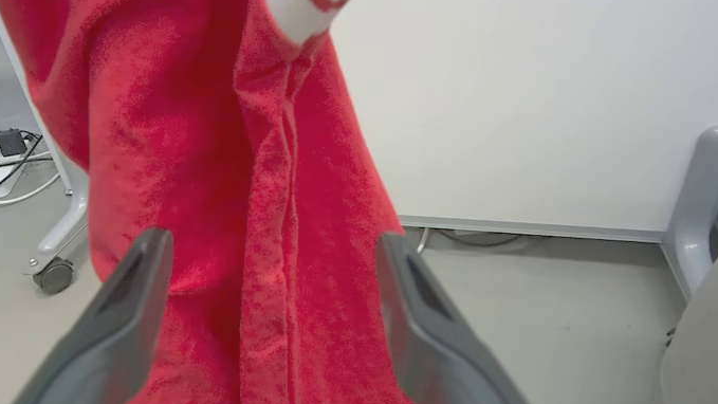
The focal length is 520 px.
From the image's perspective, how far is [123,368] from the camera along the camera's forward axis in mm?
72

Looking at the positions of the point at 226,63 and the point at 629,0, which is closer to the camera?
the point at 226,63

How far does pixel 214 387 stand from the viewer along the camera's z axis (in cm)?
16.0

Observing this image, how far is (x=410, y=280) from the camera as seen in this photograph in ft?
0.30

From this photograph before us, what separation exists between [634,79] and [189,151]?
2.210 feet

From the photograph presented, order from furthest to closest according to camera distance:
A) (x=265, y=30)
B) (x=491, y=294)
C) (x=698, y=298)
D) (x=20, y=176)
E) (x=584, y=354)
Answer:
(x=20, y=176) → (x=491, y=294) → (x=584, y=354) → (x=698, y=298) → (x=265, y=30)

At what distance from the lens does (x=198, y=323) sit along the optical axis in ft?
0.49

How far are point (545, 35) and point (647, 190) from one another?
27.0 centimetres

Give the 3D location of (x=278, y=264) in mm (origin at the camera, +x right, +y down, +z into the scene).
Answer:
(-23, 18, 143)

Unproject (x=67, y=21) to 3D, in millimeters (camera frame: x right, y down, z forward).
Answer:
(-68, -43, 113)

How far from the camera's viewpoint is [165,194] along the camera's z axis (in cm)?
12.9

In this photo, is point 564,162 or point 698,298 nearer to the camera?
point 698,298

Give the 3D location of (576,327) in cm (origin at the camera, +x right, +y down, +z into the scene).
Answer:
(29.8, 17.5, 76.0)

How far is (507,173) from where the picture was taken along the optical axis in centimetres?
77.8

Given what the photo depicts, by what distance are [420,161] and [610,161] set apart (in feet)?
0.82

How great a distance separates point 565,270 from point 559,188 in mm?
149

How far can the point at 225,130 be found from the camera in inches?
5.30

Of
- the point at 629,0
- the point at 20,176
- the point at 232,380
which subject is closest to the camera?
the point at 232,380

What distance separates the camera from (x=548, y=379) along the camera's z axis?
2.283 ft

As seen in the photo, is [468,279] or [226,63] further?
[468,279]

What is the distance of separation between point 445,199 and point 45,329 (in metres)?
0.68

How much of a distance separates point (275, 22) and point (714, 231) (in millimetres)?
853

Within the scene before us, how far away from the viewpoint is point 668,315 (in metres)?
0.77
